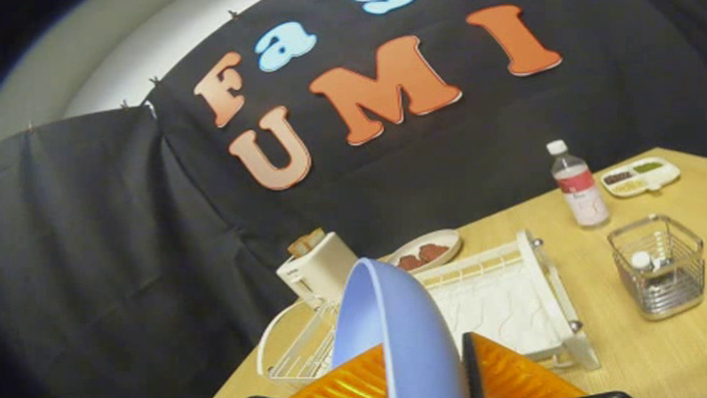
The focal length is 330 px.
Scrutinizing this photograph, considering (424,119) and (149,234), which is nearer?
(424,119)

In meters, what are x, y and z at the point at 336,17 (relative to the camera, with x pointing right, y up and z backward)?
(-0.082, 0.602, -0.815)

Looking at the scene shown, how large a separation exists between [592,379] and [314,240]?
0.71 meters

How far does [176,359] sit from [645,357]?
1.16 m

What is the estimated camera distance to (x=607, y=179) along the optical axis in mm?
535

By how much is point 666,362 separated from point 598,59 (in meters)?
0.81

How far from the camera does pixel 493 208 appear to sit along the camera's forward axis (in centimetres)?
83.2

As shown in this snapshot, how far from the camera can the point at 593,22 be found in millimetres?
552

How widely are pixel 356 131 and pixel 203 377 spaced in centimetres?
102.6

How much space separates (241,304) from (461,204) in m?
0.86

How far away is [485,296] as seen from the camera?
0.43 m

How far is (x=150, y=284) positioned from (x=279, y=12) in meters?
1.06

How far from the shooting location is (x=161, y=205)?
1.05 metres

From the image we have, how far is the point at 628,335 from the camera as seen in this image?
0.688 ft

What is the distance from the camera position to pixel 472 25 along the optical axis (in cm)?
69.0

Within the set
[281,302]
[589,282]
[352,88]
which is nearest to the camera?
[589,282]

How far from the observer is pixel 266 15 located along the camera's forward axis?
89.1cm

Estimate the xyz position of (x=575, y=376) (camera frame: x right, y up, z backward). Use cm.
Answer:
(20.3, -19.5, -21.2)

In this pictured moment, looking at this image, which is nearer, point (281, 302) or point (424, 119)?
point (424, 119)

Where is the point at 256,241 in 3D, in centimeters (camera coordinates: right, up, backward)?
(-36.3, -17.2, -116.7)

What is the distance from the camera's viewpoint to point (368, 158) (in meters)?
0.92

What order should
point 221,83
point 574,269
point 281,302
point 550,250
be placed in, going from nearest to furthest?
point 574,269 < point 550,250 < point 221,83 < point 281,302
